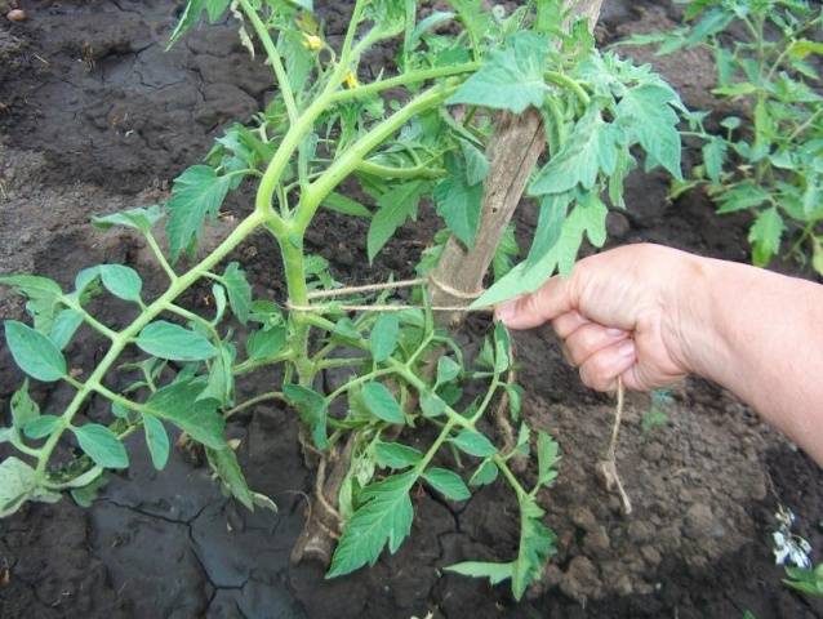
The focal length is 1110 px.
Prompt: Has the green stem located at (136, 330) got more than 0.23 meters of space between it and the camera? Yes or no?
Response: Yes

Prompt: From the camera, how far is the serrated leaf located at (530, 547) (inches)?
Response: 25.7 inches

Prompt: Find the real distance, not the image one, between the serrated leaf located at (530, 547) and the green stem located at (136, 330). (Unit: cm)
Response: 26.6 centimeters

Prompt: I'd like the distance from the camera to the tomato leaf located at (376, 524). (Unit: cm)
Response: 58.0 centimeters

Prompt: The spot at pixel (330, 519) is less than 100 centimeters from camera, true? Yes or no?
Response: Yes

